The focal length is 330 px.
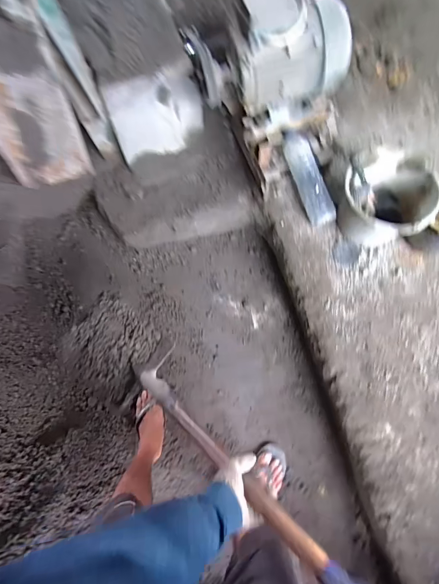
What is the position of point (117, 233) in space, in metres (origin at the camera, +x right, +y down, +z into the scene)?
(-0.370, -0.214, 1.215)

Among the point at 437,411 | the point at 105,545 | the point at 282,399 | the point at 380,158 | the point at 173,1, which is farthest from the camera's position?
the point at 173,1

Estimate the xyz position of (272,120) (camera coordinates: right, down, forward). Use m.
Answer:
(0.150, -0.486, 0.939)

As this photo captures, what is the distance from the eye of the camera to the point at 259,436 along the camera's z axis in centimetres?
108.0

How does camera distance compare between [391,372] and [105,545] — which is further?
[391,372]

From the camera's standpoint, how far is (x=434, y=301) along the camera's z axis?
1000mm

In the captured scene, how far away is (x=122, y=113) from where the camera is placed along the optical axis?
96.4cm

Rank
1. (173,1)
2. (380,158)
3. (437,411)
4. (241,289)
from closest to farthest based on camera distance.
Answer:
(437,411), (380,158), (241,289), (173,1)

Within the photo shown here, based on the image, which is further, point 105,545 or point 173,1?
point 173,1

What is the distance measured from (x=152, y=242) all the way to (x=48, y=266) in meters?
0.392

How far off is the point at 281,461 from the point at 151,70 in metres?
1.205

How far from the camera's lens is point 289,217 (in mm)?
1064

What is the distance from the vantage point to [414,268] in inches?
40.47

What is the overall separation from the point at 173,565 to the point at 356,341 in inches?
29.89

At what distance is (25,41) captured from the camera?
1.826 ft

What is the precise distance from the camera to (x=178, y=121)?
1074 mm

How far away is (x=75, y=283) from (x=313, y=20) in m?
1.070

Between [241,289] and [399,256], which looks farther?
[241,289]

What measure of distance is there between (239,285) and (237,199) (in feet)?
1.017

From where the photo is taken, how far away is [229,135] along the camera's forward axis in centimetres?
116.3

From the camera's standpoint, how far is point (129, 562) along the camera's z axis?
323mm

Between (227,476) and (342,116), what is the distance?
1229 millimetres

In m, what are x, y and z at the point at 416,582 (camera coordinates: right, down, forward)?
(0.487, 0.718, 0.806)
